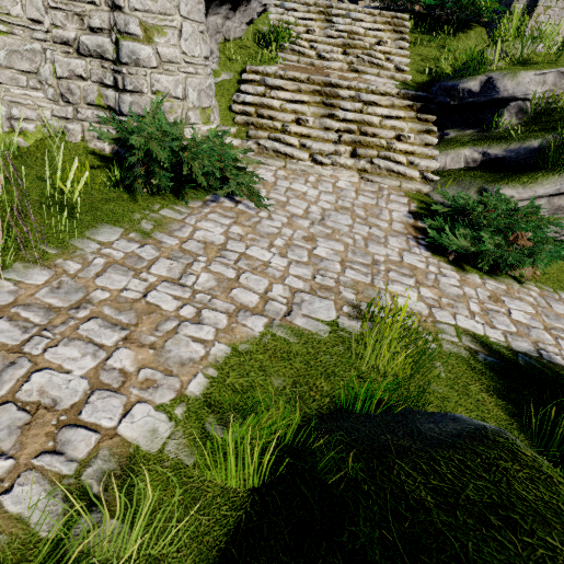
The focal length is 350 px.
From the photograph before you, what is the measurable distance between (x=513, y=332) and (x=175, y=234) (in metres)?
4.48

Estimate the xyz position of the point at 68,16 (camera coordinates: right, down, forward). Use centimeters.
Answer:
(-352, -436, 540)

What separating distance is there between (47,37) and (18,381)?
6094mm

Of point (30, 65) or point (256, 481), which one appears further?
point (30, 65)

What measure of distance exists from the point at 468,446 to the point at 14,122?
7737 millimetres

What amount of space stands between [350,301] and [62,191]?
436 cm

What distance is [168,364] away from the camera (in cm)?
285

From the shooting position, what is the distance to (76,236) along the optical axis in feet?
12.9

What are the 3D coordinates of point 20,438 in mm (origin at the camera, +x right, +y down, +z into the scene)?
(-1603, 956, 2047)

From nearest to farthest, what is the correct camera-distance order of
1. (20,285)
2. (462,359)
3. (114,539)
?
(114,539), (20,285), (462,359)

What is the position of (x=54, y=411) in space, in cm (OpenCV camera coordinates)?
(-152, 86, 225)

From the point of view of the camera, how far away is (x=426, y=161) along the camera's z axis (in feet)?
26.1

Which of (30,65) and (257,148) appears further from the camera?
(257,148)

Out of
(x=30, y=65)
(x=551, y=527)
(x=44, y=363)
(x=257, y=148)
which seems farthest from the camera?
(x=257, y=148)

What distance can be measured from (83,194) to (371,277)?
14.1ft

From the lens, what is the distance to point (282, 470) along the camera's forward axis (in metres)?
2.33

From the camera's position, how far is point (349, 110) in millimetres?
8527

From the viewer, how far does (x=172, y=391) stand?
104 inches

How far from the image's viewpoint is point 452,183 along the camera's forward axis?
751cm

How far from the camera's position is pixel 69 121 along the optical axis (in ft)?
19.7

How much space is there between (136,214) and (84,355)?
260 cm

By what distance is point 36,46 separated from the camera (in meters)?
5.46

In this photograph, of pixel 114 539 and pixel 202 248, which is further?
pixel 202 248
